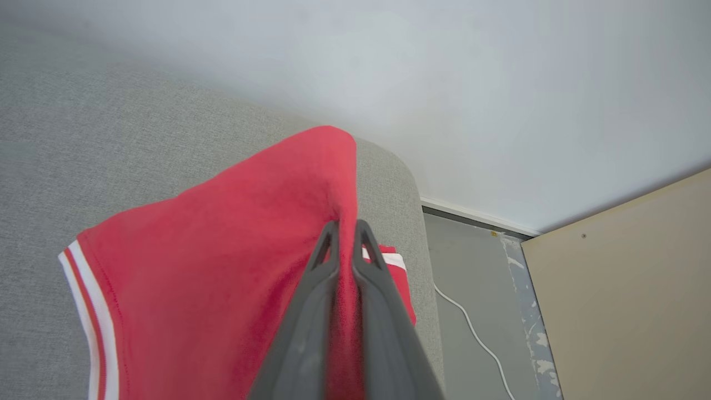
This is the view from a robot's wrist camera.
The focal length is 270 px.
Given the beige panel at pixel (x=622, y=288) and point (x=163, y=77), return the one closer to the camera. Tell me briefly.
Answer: The closer one is point (x=163, y=77).
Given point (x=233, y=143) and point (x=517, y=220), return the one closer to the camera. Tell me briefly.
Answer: The closer one is point (x=233, y=143).
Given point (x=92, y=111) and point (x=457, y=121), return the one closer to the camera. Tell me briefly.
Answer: The closer one is point (x=92, y=111).
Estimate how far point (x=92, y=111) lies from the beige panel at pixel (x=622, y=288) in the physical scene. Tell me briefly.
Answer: Estimated: 117.5 centimetres.
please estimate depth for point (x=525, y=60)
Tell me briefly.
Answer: It's about 44.7 centimetres away.
